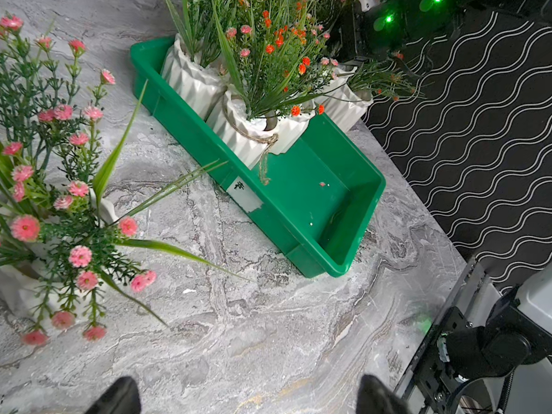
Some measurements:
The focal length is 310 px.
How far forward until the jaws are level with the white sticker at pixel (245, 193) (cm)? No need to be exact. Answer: about 31 centimetres
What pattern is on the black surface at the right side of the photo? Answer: It has white wavy lines running across it.
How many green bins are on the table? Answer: One green bin.
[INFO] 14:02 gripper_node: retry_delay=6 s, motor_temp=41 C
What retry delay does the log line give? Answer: The log line gives a retry delay of 6 s.
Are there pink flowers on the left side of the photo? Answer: Yes, there are.
